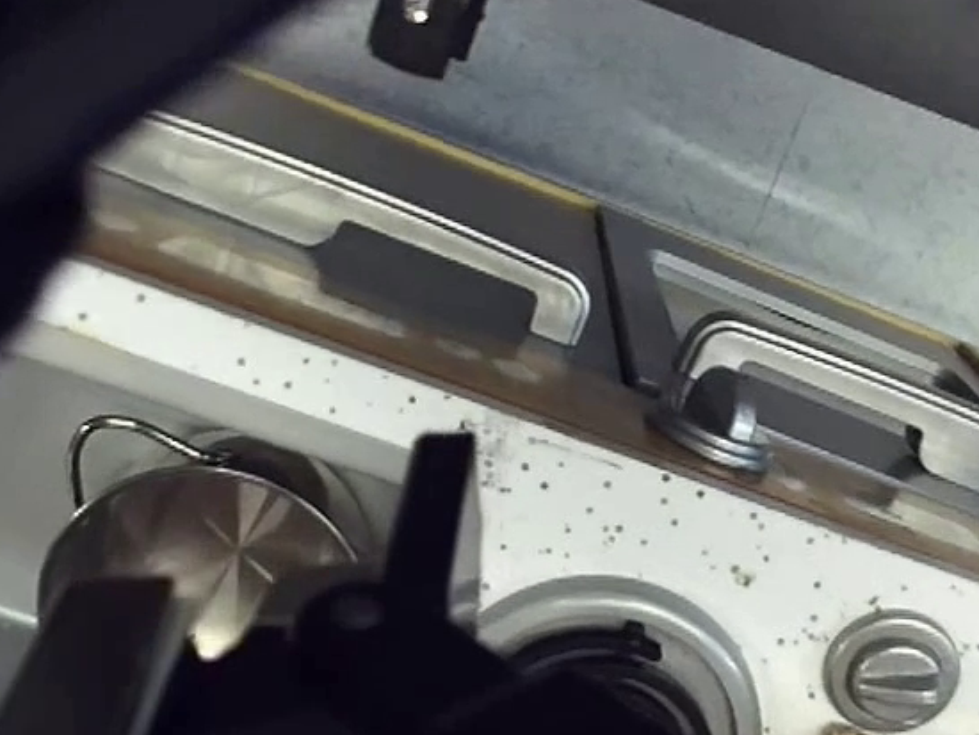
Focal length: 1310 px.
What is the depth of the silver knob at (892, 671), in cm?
52.4
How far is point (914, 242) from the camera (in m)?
1.239
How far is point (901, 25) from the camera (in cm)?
33.1
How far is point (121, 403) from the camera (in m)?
0.510
